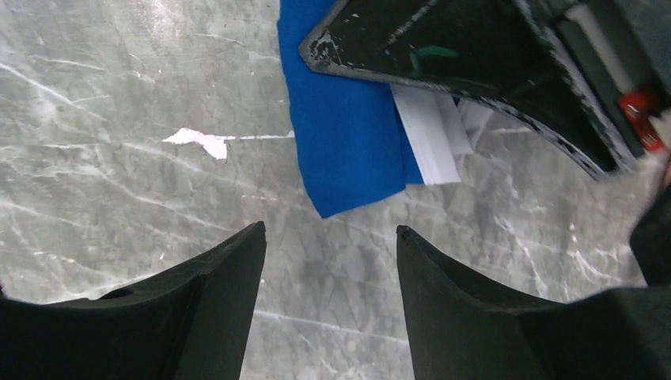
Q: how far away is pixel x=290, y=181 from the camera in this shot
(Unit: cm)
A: 20.0
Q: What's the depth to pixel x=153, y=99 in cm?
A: 17.5
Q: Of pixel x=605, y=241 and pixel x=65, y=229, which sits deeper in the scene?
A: pixel x=605, y=241
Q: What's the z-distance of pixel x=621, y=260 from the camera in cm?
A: 25.6
